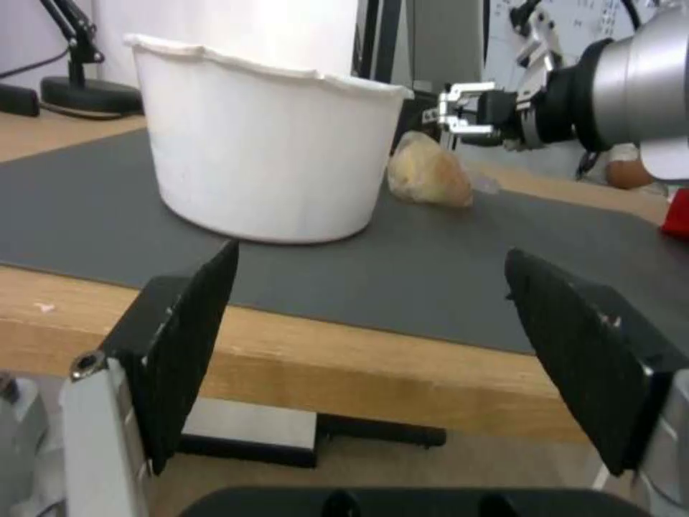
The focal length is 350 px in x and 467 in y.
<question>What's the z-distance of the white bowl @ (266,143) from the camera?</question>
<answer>23.1 cm</answer>
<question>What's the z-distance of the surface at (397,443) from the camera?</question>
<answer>133.5 cm</answer>
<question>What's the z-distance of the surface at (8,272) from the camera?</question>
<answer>19.7 cm</answer>
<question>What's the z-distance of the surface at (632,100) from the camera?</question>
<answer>28.1 cm</answer>
